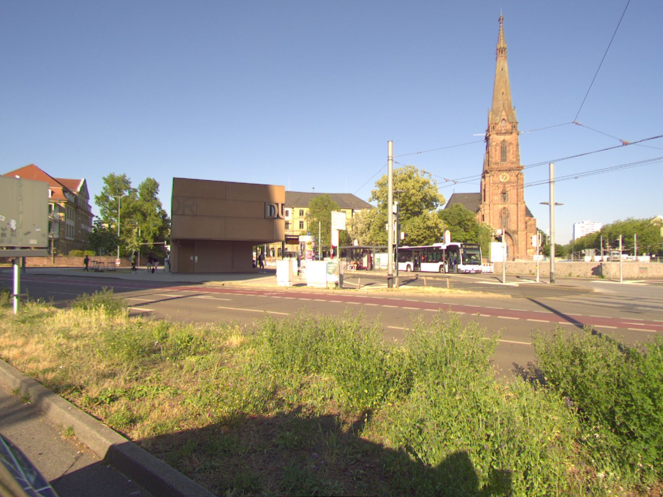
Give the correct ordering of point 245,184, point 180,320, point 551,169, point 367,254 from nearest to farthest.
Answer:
point 180,320 < point 551,169 < point 245,184 < point 367,254

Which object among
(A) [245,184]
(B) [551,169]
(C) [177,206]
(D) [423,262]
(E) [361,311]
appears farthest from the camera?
(D) [423,262]

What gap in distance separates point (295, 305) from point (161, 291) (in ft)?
30.8

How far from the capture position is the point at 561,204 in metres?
25.0

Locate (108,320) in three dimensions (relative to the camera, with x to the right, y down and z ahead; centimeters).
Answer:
(-506, 158, 945)

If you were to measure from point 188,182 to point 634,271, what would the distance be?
125 ft

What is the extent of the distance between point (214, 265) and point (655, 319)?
107 feet

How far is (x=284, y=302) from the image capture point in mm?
14474

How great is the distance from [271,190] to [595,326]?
2923 cm

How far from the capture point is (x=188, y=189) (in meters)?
33.0

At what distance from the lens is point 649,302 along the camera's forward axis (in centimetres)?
1551

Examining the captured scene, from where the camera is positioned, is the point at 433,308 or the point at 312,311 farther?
the point at 433,308

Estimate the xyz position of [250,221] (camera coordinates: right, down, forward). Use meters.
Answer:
(-6.79, -2.22, 34.90)

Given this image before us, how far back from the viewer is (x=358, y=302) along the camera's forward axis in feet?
46.1

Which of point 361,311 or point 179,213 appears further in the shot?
point 179,213

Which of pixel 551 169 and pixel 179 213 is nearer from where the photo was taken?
pixel 551 169

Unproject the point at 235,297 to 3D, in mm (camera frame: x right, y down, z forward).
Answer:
(-3807, 1871, 16461)

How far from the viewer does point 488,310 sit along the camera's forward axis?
39.9 ft

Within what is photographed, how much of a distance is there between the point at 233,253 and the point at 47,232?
27703 mm

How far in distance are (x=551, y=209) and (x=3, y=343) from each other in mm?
26218

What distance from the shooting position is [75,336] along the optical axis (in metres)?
7.54

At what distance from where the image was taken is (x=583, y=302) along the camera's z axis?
50.1ft

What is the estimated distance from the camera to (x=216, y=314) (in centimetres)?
1156
